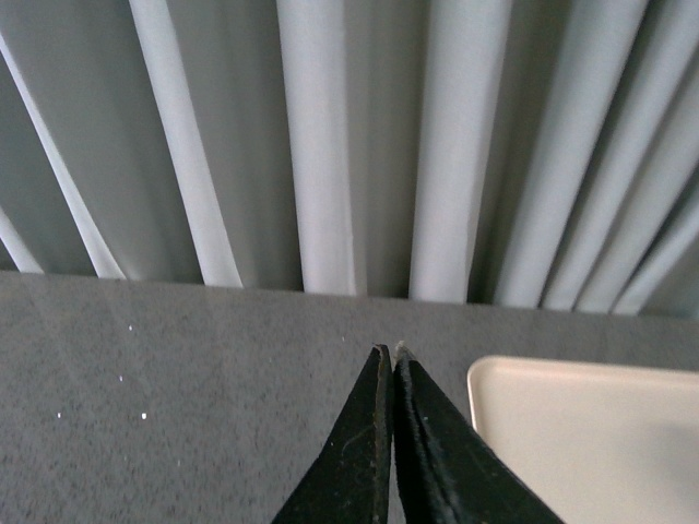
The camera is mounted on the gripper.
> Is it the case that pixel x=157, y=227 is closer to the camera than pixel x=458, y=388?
no
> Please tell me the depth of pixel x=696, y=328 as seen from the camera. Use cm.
48.6
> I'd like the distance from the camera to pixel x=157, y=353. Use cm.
44.9
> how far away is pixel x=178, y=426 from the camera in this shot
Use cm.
37.4
